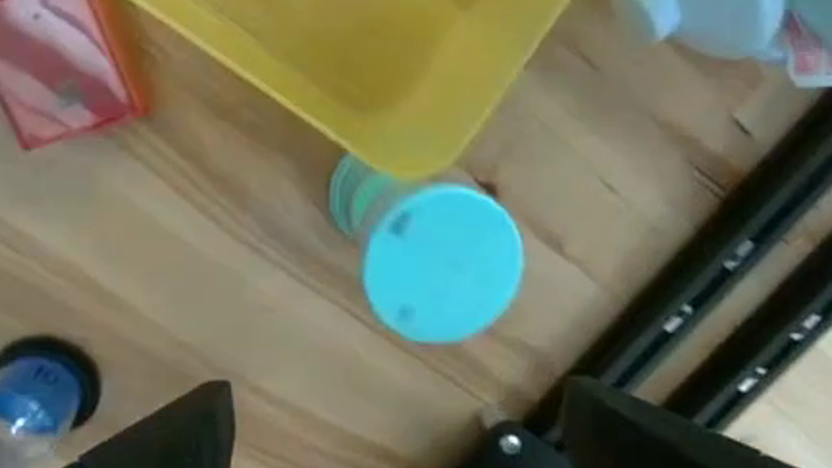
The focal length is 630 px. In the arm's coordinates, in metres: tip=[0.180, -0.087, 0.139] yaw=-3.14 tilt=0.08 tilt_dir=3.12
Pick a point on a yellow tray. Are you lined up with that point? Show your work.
Yellow tray: at (384, 35)
Where the gripper would land: (372, 285)
Offset right in the picture ≈ 0.015 m
Offset up in the picture ≈ 0.064 m
Picture right, in the arm's axes = (cos(yaw), sin(yaw)) = (cos(-3.14), sin(-3.14)) = (-1.000, -0.002)
Picture up, in the arm's axes = (-sin(yaw), cos(yaw)) = (0.002, -1.000)
Move = offset right × picture right + offset up × picture up = 0.015 × (-1.000, -0.002) + 0.064 × (0.002, -1.000) = (-0.015, -0.064) m
Target = tip + move = (0.180, -0.087) + (-0.015, -0.064) = (0.165, -0.151) m
Distance to move = √((-0.015)² + (-0.064)²) = 0.066 m
Lined up (within 0.02 m)? 0.066 ≥ 0.02, so no
